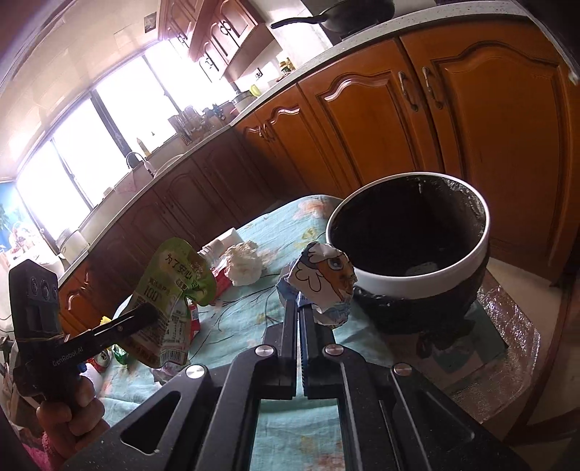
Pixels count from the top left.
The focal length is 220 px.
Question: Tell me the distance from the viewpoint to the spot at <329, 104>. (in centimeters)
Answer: about 63.5 cm

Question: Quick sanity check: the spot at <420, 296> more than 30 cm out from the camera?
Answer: nope

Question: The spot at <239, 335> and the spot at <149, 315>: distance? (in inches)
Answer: about 4.7 in

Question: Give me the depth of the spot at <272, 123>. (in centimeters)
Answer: about 97.5 cm

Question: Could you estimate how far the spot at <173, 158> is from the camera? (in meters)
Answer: about 1.488 m

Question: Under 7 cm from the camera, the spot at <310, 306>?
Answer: nope

